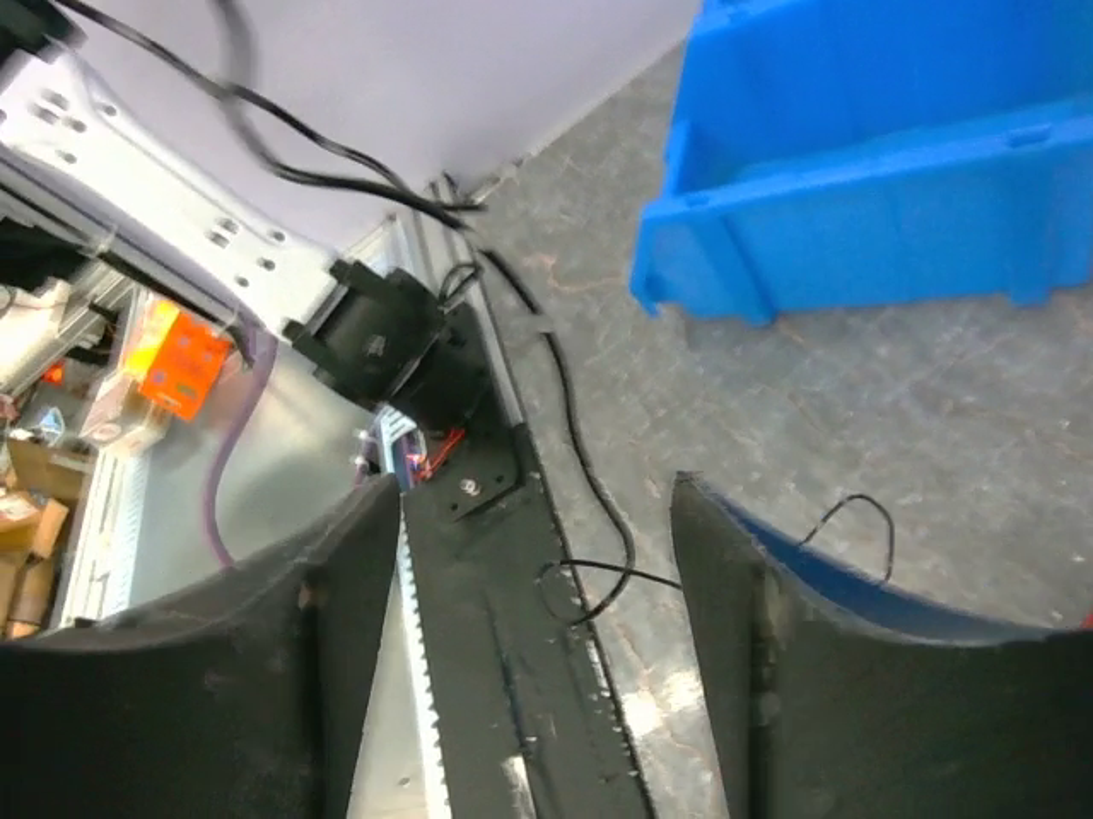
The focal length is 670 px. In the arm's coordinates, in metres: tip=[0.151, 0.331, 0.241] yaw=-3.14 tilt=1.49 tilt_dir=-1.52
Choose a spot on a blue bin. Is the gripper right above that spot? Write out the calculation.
Blue bin: pixel (822, 154)
Where the gripper would land: (784, 681)
Error right in the image ≈ 0.097 m
Error up in the image ≈ 0.318 m
Image right, in the arm's axes = (cos(yaw), sin(yaw)) = (cos(-3.14), sin(-3.14)) = (-1.000, -0.002)
Image up, in the arm's axes = (-sin(yaw), cos(yaw)) = (0.002, -1.000)
Move = error right × image right + error up × image up = 0.097 × (-1.000, -0.002) + 0.318 × (0.002, -1.000) = (-0.096, -0.318) m
New position = tip + move = (0.151, 0.331) + (-0.096, -0.318) = (0.055, 0.013) m
Distance to move = √((-0.096)² + (-0.318)²) = 0.332 m
Lined up (within 0.02 m)? 0.332 ≥ 0.02, so no
